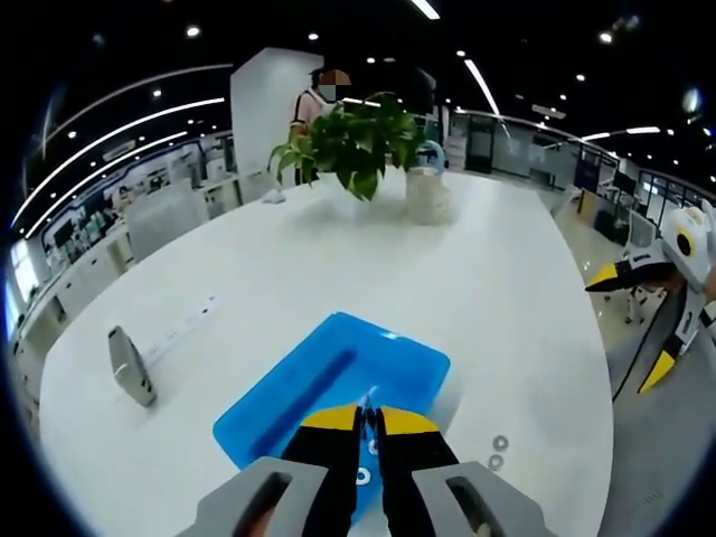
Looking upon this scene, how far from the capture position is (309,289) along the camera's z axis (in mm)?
359

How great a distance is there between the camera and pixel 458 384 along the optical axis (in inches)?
8.69

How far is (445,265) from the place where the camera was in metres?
0.40

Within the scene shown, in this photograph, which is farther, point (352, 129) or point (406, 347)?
point (352, 129)

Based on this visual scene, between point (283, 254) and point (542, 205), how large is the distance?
1.12 m

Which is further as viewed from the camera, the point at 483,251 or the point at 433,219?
the point at 433,219

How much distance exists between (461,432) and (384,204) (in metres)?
0.67

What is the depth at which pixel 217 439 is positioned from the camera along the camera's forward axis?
0.399 feet

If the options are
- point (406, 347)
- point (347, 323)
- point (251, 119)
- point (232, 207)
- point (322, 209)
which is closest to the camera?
point (406, 347)

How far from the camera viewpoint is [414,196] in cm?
53.0

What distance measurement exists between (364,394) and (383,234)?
14.94 inches

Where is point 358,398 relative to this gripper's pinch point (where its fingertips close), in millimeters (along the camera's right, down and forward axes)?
(-15, 45, 96)

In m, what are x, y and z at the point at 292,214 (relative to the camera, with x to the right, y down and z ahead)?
(-0.241, -0.238, 0.671)

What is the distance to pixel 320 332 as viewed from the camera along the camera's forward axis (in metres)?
0.22

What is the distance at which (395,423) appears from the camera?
87mm

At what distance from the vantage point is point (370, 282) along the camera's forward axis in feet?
1.21

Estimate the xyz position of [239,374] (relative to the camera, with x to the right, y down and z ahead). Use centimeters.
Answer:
(-15.1, 9.5, 23.1)

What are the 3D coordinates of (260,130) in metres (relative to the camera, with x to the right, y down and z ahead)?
(-1.481, -2.156, 2.355)

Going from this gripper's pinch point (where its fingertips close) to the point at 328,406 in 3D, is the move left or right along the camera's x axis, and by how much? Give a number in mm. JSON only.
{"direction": "left", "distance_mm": 44}

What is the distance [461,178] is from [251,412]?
1397 millimetres

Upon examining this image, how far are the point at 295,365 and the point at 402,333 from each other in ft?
0.45

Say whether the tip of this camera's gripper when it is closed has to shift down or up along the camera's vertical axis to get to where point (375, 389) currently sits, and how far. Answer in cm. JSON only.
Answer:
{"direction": "down", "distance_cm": 3.9}

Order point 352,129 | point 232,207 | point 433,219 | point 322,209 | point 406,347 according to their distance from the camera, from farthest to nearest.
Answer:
point 232,207
point 322,209
point 433,219
point 352,129
point 406,347

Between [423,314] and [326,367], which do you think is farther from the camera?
[423,314]

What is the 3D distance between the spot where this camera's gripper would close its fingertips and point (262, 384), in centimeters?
10.7

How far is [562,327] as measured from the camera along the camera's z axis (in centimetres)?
26.6

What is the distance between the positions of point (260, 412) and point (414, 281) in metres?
0.29
